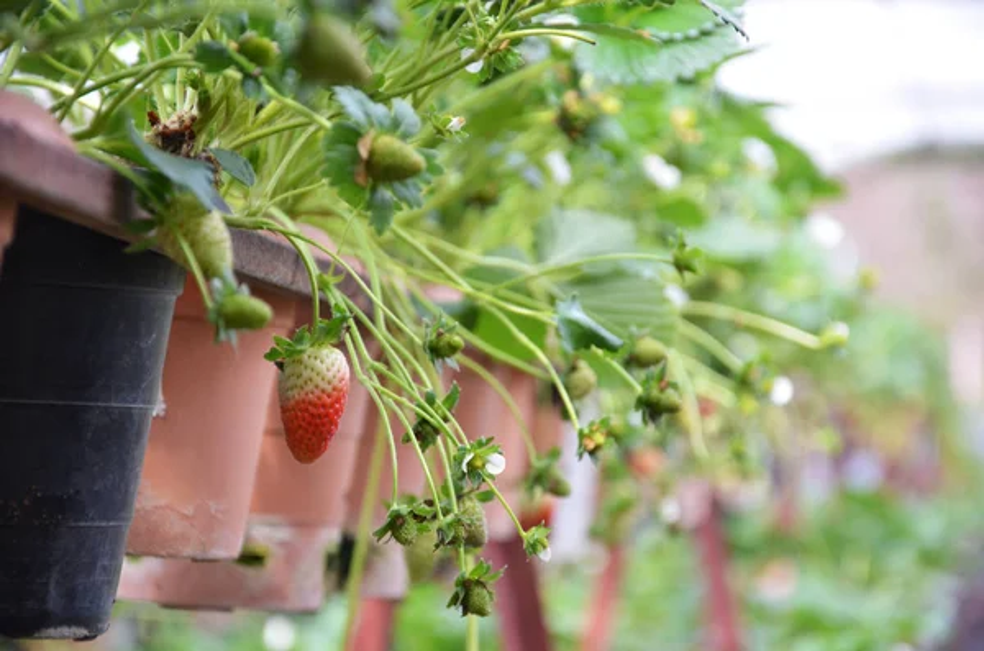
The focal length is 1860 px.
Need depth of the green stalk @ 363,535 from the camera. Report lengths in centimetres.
around 77.3cm
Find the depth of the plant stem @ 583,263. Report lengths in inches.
around 29.3in
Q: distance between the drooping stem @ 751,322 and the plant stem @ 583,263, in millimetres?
around 179mm
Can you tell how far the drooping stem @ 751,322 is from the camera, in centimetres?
around 89.8cm
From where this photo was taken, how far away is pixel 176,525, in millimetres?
around 626mm
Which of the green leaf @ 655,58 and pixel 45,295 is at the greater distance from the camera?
the green leaf @ 655,58
